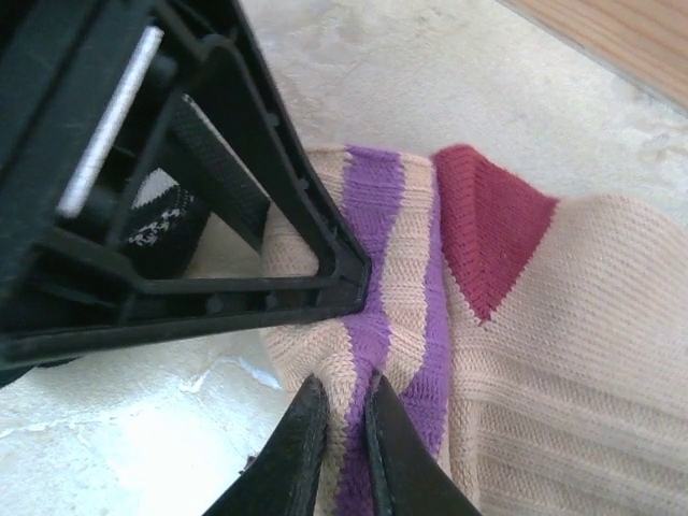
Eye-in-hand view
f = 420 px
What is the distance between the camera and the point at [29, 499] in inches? 4.6 in
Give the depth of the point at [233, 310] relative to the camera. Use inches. 2.9 in
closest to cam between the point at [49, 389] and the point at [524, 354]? the point at [524, 354]
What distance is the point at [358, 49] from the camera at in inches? 6.6 in
